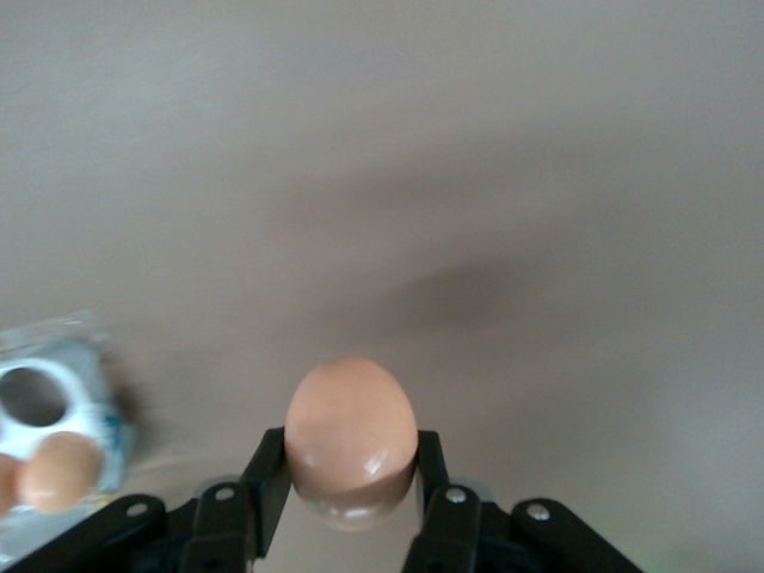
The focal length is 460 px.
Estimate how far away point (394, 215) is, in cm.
28.7
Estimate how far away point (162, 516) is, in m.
0.111
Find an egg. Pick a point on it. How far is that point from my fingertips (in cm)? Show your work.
Where the fingertips would meet: at (354, 456), depth: about 16.4 cm
Egg: at (351, 430), depth: about 14.1 cm
Forward = object depth - fingertip depth = 14.1 - 16.4 = -2.3 cm
Right of the fingertips: about 0.1 cm
Down from the fingertips: about -1.6 cm
Total distance = sqrt(forward^2 + right^2 + down^2) = sqrt((-2.3)^2 + 0.1^2 + (-1.6)^2) = 2.8 cm
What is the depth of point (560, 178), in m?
0.297
